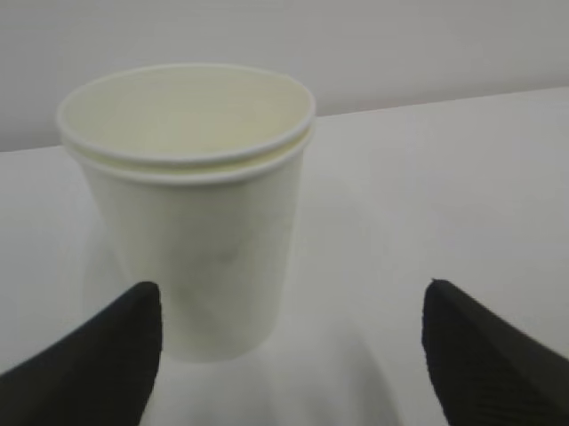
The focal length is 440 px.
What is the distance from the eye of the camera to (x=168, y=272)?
13.0 centimetres

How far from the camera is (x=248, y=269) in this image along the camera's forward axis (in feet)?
0.436

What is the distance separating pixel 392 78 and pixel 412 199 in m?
0.162

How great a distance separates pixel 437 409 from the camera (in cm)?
14.3

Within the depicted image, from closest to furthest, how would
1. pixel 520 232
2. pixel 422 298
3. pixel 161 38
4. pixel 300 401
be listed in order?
pixel 300 401 → pixel 422 298 → pixel 520 232 → pixel 161 38

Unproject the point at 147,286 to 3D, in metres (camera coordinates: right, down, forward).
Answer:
(-0.036, 0.023, 0.115)

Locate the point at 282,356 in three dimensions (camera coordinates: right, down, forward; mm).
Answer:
(-1, 57, 159)

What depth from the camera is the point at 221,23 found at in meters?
0.303

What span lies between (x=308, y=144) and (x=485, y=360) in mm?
224

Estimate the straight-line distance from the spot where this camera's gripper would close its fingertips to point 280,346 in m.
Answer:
0.048

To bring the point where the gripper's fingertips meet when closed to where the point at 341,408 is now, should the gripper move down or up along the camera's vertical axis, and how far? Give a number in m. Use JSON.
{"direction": "down", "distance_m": 0.036}

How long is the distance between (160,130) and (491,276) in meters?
0.153

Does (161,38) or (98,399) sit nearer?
(98,399)

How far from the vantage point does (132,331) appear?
10.0cm

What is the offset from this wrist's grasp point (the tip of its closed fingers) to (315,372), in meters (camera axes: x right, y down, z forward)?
(0.008, 0.029, 0.033)

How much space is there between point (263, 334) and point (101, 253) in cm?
9.2

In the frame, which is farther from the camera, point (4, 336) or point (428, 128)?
point (428, 128)

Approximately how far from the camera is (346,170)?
0.275 m

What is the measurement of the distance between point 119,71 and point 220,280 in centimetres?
22.7

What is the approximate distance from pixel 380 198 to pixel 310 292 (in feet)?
0.284

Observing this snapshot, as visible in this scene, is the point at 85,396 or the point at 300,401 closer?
the point at 85,396

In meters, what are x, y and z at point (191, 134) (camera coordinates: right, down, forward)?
(-0.034, -0.024, 0.162)

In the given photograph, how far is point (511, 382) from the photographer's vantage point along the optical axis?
0.253 feet

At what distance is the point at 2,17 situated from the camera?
10.41 inches

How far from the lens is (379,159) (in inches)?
11.37

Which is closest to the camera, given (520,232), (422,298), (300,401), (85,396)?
(85,396)

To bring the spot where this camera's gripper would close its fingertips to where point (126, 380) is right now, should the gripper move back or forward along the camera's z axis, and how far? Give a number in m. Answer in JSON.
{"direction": "back", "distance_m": 0.023}
